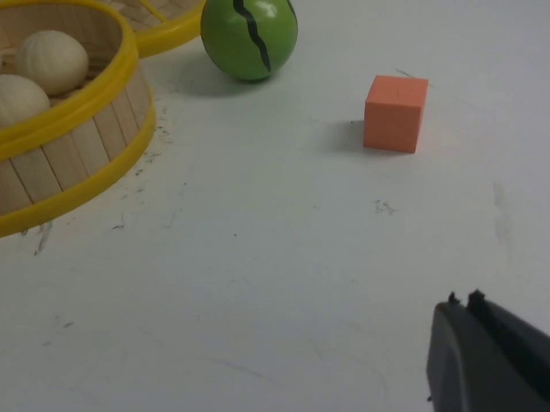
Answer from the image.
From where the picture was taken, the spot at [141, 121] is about 364 millimetres away.
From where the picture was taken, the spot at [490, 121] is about 350 millimetres away.
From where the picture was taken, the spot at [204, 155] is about 362 millimetres away.
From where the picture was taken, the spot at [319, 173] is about 333 millimetres away.
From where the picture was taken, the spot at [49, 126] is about 297 millimetres away.
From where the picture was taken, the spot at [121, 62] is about 340 millimetres away.
